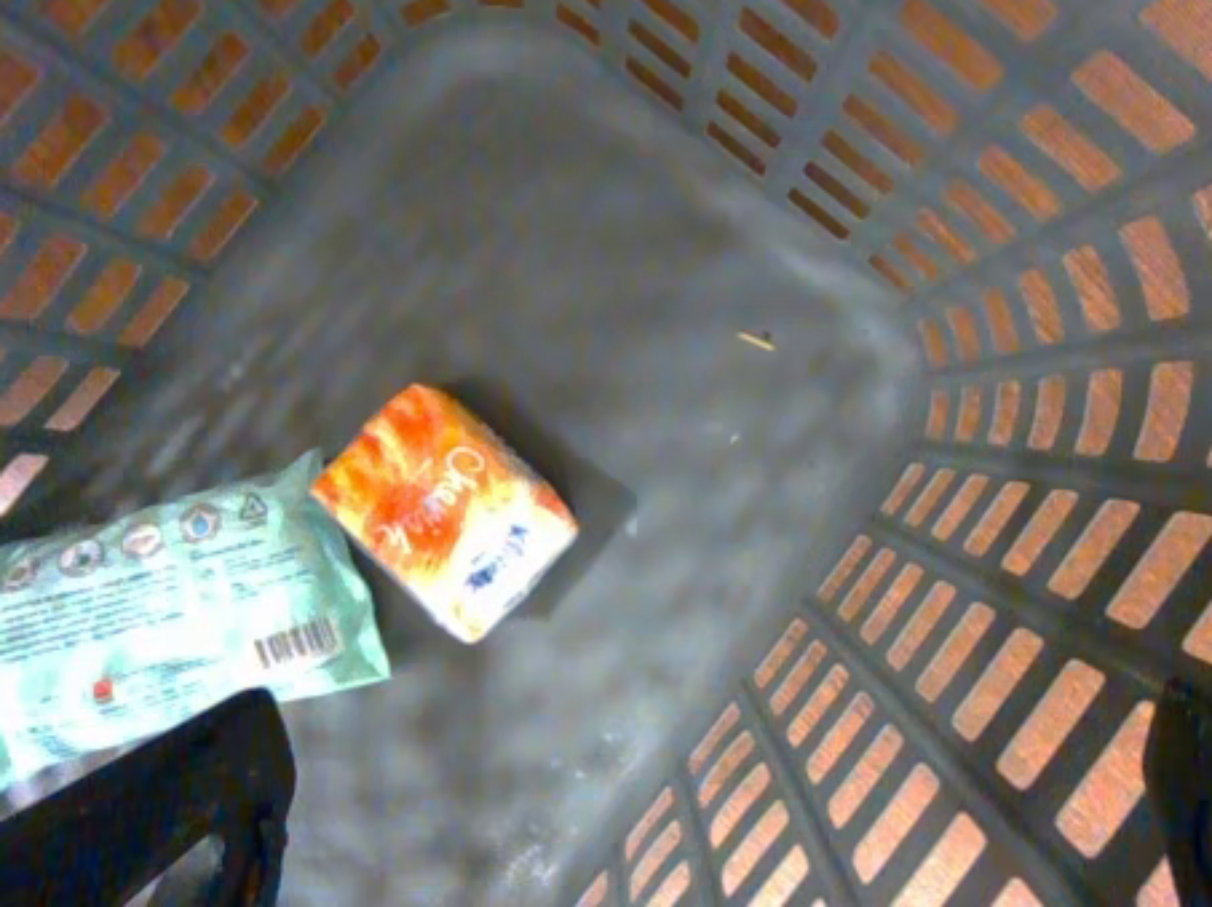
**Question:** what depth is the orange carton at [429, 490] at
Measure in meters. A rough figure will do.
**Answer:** Approx. 0.28 m.

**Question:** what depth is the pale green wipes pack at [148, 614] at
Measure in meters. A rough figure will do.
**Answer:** Approx. 0.27 m.

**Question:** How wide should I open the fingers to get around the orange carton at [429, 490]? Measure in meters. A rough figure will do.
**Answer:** Approx. 0.05 m.

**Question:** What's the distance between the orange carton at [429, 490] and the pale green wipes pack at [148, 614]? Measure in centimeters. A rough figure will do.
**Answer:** Approx. 9 cm.

